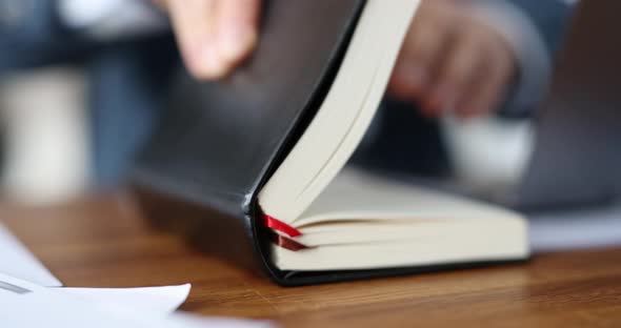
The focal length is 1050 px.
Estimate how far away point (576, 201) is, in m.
0.71
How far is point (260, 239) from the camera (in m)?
0.54
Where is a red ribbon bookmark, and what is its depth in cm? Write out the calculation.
Location: (280, 226)
Edges: (263, 218), (301, 234)
Span in the image = sqrt((301 - 263)^2 + (234 - 218)^2) = 41 px
True span ≈ 2.1 cm
Depth = focal length * true span / span in the image = 1050 * 2.1 / 41 = 53.8 cm
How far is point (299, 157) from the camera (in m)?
0.54
